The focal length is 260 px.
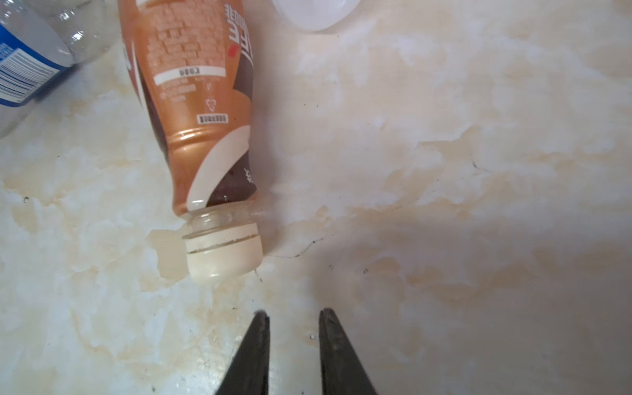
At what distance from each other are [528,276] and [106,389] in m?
0.202

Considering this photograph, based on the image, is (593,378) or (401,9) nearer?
(593,378)

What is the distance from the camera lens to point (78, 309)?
0.452 ft

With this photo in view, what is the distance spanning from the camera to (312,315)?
12.5 centimetres

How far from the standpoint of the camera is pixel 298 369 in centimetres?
12.3

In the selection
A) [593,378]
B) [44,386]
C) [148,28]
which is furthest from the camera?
[44,386]

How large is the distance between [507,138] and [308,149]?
0.093 metres

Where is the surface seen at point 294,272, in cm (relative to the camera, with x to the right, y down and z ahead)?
(-1.2, 3.4, 12.9)

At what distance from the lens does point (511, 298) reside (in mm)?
119

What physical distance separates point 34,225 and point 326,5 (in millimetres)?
210

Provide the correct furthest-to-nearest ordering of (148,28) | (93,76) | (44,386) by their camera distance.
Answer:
(93,76) > (44,386) > (148,28)

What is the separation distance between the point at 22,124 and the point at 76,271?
0.379 feet

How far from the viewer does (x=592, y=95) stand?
12.7 cm

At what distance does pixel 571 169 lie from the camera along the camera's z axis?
0.123 metres

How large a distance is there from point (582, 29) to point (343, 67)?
113 millimetres

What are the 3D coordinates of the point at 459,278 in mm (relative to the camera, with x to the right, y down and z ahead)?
(61, 32, 121)

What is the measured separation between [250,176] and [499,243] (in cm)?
11.1

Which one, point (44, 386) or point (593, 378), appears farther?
point (44, 386)

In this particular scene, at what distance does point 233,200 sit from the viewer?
0.350 feet

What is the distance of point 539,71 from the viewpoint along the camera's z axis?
131 millimetres

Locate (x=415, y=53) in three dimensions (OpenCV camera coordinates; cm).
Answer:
(5.2, -7.2, 13.9)

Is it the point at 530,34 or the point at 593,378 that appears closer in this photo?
the point at 593,378

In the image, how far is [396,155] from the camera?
0.434ft
